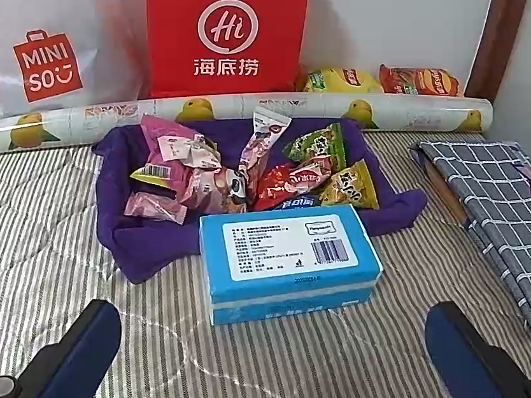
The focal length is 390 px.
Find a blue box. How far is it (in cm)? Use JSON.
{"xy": [286, 257], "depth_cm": 33.8}
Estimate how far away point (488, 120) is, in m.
0.66
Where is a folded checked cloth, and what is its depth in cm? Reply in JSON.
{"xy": [516, 225], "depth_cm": 45.6}
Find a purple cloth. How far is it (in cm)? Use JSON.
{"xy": [146, 244], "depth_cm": 36.7}
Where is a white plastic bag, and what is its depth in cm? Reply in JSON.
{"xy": [44, 34], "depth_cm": 41.7}
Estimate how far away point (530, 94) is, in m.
0.68
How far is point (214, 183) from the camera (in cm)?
40.8
